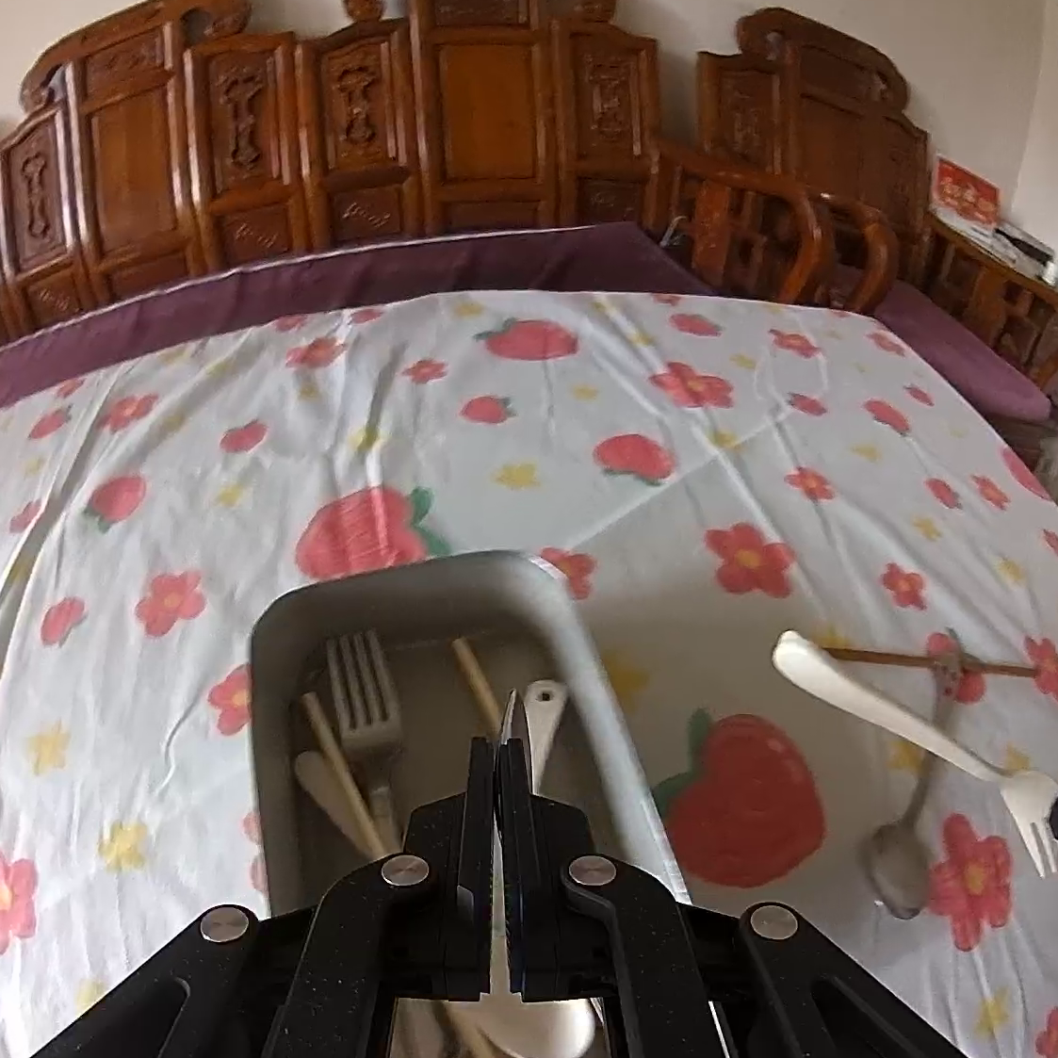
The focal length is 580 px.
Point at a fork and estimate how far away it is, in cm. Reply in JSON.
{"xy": [368, 721], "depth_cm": 23.8}
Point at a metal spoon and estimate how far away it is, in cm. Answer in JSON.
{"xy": [898, 861], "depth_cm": 19.8}
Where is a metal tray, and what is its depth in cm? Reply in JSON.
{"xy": [515, 610], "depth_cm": 25.3}
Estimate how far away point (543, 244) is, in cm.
88.7
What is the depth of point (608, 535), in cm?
31.1
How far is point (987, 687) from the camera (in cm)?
25.1
